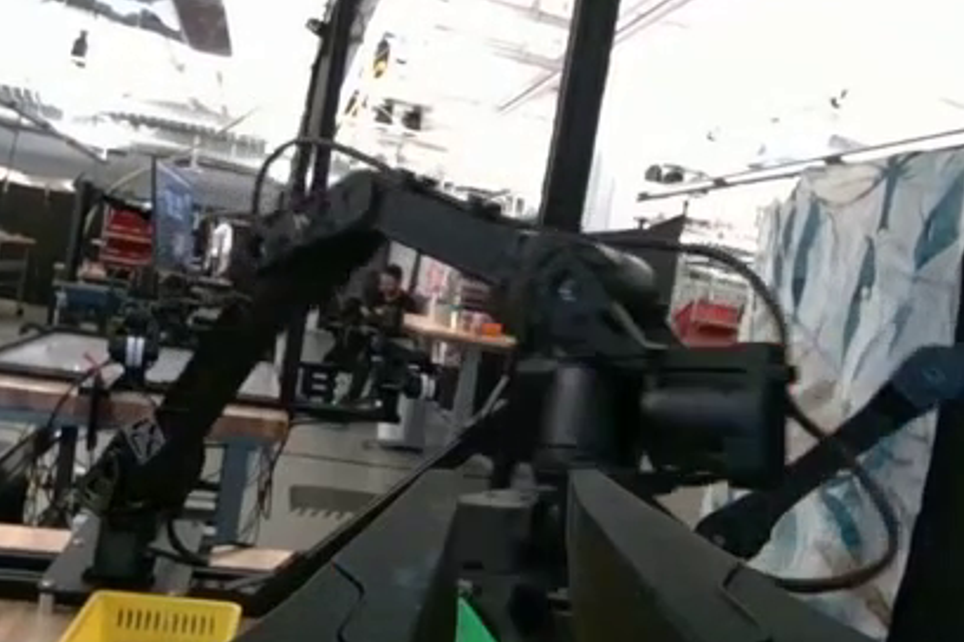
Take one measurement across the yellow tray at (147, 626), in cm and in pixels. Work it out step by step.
True size ≈ 12.4 cm
Opposite edges: (69, 624), (239, 624)
Size in pixels = 239 - 69 = 170 px
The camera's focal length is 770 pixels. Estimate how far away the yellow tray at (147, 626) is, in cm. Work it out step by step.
Distance from the camera = focal length · true size / size in pixels = 770 · 12.4 / 170 = 56.2 cm
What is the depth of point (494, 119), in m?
5.019
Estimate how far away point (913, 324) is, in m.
1.855
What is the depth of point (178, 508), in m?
0.727
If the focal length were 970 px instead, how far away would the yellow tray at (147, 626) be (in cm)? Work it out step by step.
Distance from the camera = focal length · true size / size in pixels = 970 · 12.4 / 170 = 70.8 cm
